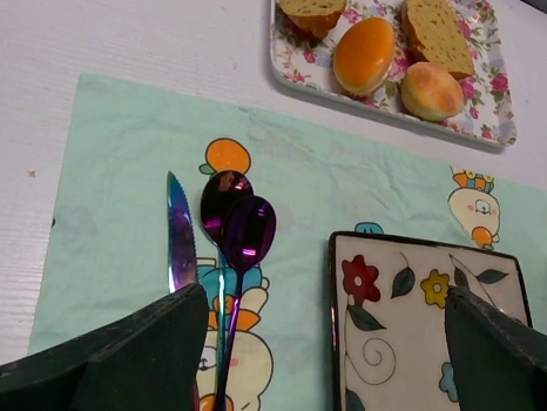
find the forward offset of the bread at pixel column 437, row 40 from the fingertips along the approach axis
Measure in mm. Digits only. 394
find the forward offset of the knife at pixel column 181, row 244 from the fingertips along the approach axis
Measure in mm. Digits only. 122
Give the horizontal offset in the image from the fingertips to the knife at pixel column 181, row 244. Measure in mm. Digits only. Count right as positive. -108
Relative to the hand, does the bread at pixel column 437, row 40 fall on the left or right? right
